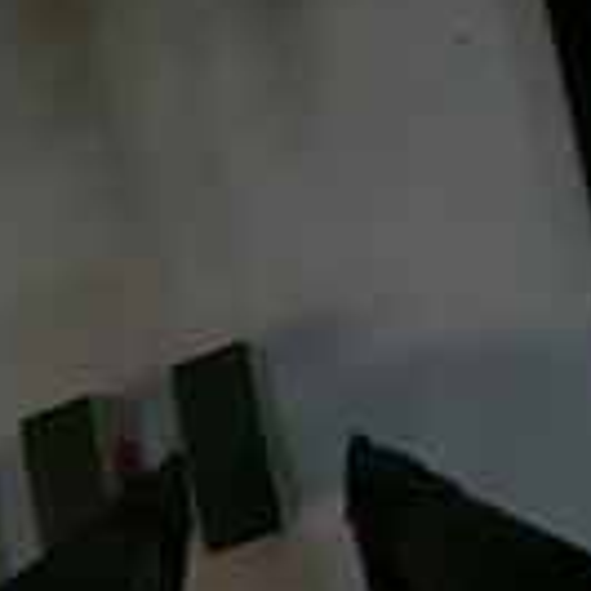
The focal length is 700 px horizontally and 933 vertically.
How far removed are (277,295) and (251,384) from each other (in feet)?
0.137

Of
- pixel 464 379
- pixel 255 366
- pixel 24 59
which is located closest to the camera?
pixel 255 366

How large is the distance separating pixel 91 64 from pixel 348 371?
110 millimetres

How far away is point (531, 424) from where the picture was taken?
0.650 feet

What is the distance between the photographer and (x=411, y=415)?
201 millimetres

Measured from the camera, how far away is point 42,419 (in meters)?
0.177

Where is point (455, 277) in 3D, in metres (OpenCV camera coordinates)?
(0.045, -0.003, 0.205)

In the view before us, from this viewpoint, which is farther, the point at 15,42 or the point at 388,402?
the point at 15,42

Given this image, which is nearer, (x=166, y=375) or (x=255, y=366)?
(x=255, y=366)

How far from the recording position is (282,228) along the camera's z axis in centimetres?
21.2

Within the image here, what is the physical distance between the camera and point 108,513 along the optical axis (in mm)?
110

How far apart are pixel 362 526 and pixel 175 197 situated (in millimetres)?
109

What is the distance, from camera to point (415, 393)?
0.202m

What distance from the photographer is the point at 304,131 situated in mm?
215

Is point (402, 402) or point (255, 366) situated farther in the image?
point (402, 402)

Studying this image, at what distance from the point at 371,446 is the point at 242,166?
10.0 cm

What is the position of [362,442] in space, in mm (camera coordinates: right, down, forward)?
(14, 23, 144)

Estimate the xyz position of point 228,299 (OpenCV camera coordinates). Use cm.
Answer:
(-2.0, 0.1, 21.1)

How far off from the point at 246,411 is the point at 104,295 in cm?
6.8

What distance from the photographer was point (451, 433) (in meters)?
0.200

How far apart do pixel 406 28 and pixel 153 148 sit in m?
0.081

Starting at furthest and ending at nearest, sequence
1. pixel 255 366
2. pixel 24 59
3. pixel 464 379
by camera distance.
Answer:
pixel 24 59
pixel 464 379
pixel 255 366

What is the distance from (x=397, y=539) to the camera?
0.381ft
